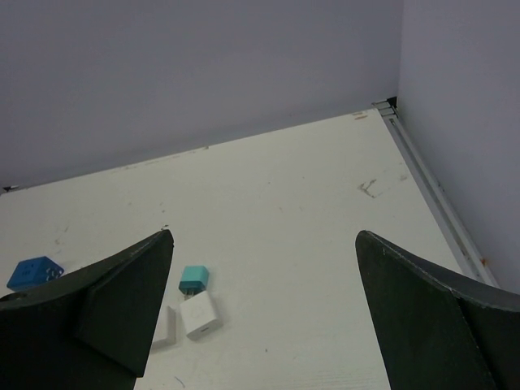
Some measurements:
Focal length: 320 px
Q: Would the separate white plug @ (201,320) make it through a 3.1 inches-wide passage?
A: yep
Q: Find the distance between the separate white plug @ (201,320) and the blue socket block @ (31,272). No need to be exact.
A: around 15 inches
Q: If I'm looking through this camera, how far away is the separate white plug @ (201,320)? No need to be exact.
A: around 19 inches
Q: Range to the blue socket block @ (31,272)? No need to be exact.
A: around 24 inches
